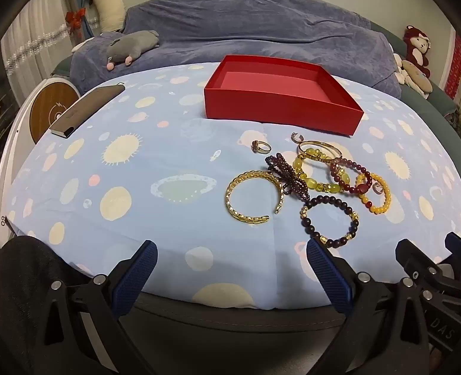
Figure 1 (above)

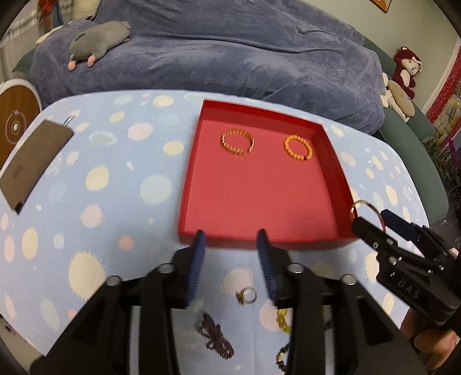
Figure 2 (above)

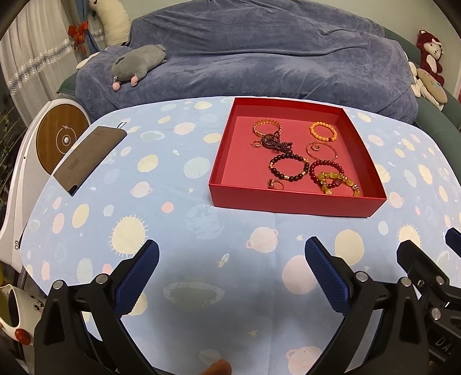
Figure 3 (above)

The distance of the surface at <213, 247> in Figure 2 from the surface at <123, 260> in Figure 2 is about 4.5 inches.
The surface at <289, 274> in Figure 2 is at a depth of 2.9 inches.
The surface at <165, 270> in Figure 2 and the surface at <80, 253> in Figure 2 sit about 7.6 inches from each other.
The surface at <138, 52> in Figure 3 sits 31.0 inches from the camera.
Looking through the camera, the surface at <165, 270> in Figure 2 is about 3.0 inches away.
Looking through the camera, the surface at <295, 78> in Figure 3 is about 28.7 inches away.
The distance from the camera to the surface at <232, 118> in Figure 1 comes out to 10.1 inches.
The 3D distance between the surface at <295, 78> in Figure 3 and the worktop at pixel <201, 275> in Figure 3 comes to 35.3 inches.
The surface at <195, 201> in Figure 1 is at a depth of 7.2 inches.
